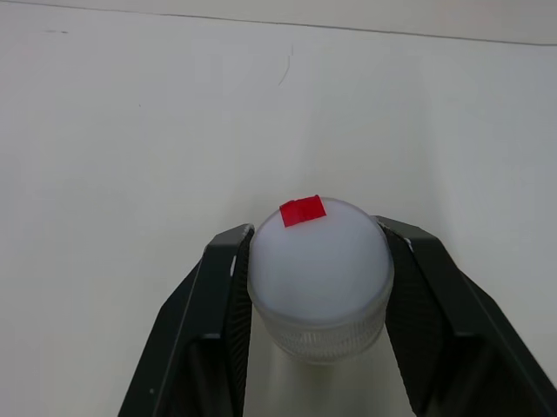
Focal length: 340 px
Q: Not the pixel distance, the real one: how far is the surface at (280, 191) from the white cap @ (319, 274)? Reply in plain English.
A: Around 5 cm.
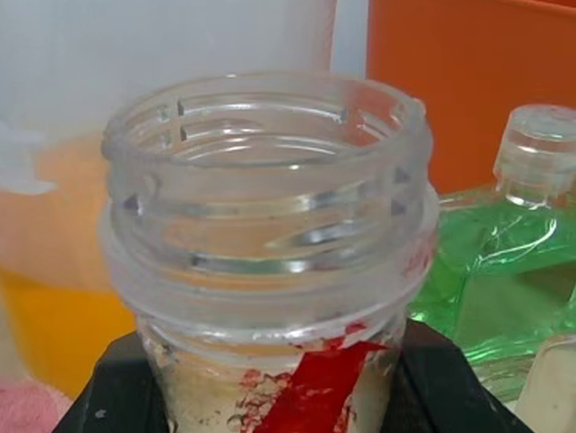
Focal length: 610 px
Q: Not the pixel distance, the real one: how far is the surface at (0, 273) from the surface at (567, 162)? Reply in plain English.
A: Around 23 cm.
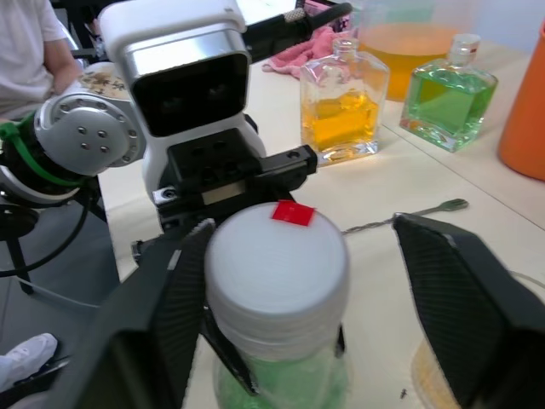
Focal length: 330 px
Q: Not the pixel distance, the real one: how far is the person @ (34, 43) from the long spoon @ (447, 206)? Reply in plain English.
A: Around 110 cm.
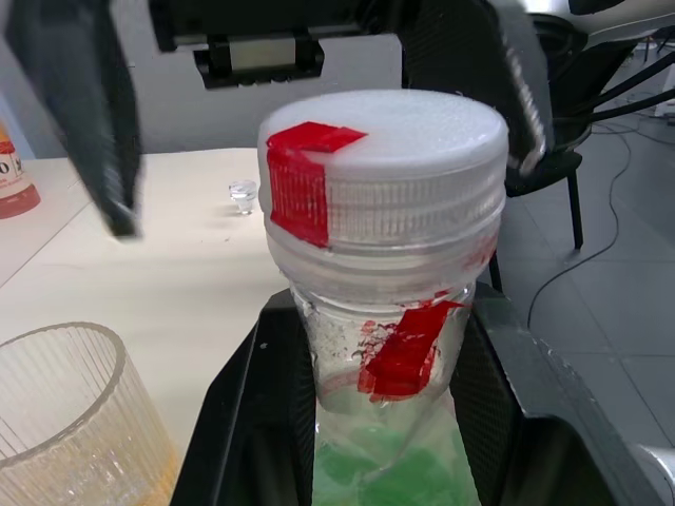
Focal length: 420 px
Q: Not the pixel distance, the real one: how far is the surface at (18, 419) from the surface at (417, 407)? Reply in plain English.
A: Around 18 cm.
